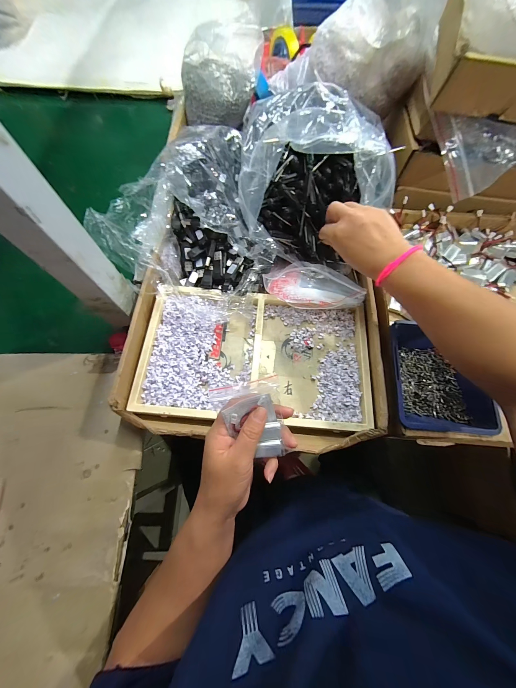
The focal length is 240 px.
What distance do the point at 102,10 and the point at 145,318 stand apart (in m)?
1.255

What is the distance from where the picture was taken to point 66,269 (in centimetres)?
24.5

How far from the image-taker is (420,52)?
37.0 centimetres

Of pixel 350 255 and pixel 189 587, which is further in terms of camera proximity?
pixel 350 255

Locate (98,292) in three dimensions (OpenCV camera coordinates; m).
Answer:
(-0.188, -0.060, 0.287)

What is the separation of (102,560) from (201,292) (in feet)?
1.195

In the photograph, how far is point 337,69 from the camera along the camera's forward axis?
0.408 metres

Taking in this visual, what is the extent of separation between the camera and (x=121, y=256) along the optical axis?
1.094 feet

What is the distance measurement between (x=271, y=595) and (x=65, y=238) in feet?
1.172

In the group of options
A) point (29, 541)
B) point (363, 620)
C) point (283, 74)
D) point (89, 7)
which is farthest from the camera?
point (89, 7)

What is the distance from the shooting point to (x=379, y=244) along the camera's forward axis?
0.282 meters

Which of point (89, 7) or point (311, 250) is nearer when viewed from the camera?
point (311, 250)

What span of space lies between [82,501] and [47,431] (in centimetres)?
10.4

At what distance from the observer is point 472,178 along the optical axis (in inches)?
13.92

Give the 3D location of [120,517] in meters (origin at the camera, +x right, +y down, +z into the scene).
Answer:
(-0.169, 0.214, 0.301)

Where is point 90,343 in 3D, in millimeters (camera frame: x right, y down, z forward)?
(-292, 0, 423)

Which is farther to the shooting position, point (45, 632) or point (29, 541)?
point (29, 541)

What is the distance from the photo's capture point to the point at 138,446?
0.330 metres

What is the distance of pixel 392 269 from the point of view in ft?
0.916

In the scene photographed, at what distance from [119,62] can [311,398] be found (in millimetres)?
1005

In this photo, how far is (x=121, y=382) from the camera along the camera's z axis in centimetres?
30.5

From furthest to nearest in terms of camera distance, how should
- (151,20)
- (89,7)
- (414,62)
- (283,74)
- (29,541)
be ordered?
(89,7) > (151,20) > (283,74) > (414,62) > (29,541)

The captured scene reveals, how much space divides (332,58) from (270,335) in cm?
47.4
